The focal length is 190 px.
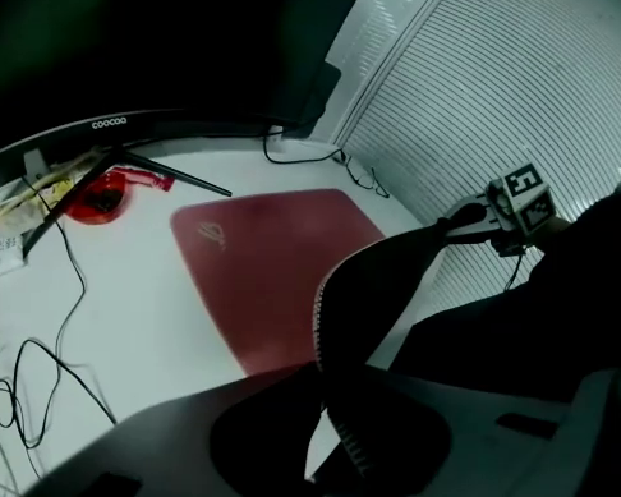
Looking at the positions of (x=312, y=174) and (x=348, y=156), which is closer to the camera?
(x=312, y=174)

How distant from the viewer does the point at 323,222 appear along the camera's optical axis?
1.309ft

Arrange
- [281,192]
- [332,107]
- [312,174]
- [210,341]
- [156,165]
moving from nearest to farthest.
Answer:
[210,341], [156,165], [281,192], [312,174], [332,107]

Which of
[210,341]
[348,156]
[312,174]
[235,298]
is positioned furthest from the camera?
[348,156]

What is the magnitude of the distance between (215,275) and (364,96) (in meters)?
0.837

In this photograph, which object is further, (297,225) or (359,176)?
(359,176)

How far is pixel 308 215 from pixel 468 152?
0.614 metres

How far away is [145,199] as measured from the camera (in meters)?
0.244

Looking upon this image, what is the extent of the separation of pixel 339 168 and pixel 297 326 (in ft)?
1.867

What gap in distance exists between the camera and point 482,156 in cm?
48.7

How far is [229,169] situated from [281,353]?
36.1cm

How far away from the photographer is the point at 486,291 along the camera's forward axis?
56.8 centimetres

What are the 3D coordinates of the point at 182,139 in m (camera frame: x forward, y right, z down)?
(0.368, -0.288, -0.251)

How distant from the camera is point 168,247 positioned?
8.73 inches

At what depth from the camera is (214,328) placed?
189 mm

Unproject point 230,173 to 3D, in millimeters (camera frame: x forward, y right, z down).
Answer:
(369, -161, -155)

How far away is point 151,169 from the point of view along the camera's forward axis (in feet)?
0.871

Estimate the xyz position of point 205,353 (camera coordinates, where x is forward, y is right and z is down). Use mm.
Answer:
(168, -111, 106)

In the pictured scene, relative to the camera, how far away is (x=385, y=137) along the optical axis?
0.702m

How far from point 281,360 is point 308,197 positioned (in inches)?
13.48

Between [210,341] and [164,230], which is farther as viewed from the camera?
[164,230]

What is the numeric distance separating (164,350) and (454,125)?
911 millimetres

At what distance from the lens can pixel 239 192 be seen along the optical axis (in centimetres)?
34.7
